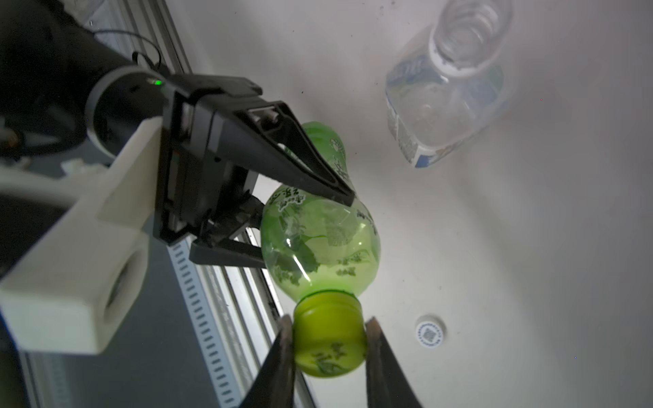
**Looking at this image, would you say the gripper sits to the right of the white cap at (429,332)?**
No.

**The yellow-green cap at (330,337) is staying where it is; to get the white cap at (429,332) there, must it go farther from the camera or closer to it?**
closer

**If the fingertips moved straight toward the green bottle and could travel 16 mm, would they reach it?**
No.

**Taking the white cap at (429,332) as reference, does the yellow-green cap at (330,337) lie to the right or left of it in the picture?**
left

